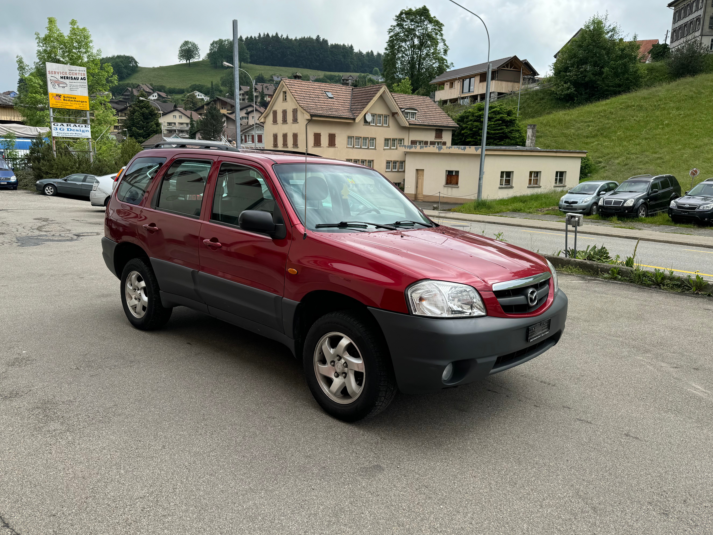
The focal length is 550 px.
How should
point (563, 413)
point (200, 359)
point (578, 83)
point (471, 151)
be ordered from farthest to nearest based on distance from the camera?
point (578, 83), point (471, 151), point (200, 359), point (563, 413)

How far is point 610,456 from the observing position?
3399 mm

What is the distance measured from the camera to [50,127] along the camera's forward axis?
38.6m

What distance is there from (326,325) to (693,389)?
314cm

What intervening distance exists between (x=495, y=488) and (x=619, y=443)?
1.09 metres

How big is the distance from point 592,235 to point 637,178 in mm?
8715

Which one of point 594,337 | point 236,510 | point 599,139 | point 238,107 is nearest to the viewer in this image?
point 236,510

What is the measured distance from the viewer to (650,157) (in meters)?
42.6

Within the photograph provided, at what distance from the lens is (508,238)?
15.4 metres

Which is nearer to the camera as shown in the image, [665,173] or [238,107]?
[238,107]

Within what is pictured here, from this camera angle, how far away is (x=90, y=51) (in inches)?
1924

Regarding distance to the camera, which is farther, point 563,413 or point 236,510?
point 563,413

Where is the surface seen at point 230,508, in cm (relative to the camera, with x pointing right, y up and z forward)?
(-65, -123, 282)

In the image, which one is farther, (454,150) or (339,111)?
(339,111)

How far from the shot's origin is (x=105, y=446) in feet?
11.2

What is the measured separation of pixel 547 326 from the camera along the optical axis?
3882mm

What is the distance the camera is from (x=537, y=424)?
3.82 m

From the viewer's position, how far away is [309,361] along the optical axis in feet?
12.9

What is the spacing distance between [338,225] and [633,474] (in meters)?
2.54

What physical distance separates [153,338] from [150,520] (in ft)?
10.1

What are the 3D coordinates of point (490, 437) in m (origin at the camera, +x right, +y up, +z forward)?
(0.89, -1.12, 3.62)

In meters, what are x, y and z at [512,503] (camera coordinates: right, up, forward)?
(0.82, -1.25, 2.89)

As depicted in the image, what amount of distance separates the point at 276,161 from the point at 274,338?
145 cm
